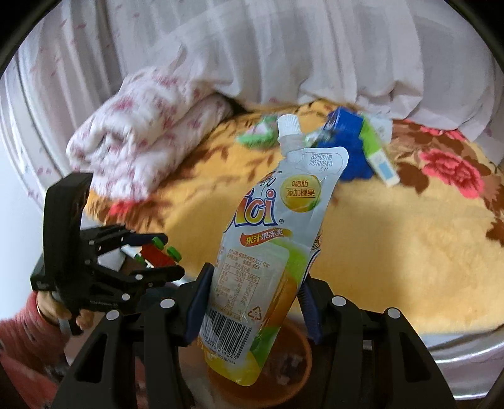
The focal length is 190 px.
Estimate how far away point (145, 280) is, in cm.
14.4
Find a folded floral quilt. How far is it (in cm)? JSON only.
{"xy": [135, 142], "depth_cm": 37.9}
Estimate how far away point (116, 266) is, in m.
0.99
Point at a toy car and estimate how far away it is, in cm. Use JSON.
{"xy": [157, 253], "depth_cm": 19.9}
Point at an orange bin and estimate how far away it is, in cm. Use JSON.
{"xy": [296, 355], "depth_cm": 48.2}
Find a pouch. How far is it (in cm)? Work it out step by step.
Pixel: (283, 204)
Opposite edges: (225, 230), (308, 269)
Apparent size = √((308 − 225)² + (269 − 230)²) = 92 px
Physical size ≈ 4.9 cm
Depth = focal length × physical size / apparent size = 190 × 4.9 / 92 = 10.1 cm
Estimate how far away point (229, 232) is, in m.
0.10
